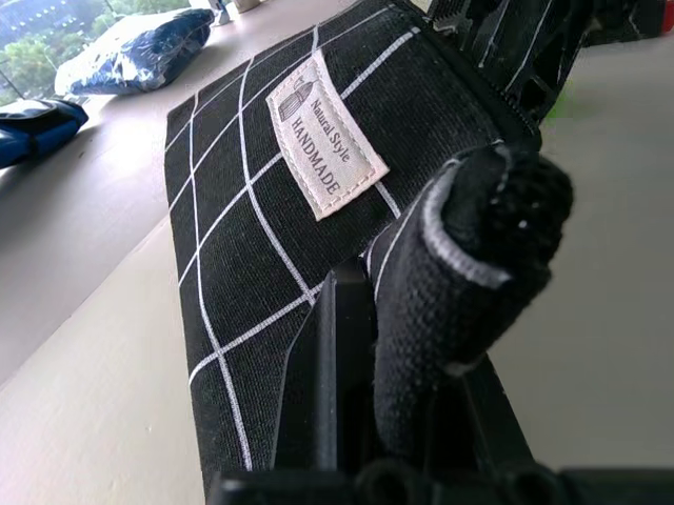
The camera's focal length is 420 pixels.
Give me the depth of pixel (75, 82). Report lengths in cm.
Estimated at 47.8 cm.
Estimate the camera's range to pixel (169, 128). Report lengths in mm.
201 mm or so.
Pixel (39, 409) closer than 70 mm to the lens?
No.
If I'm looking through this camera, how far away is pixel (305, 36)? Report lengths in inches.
Pixel (305, 36) sits about 5.9 in away.
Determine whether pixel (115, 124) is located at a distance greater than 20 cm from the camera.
Yes.
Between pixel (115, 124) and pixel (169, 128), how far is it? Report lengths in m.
That's roughly 0.271 m.
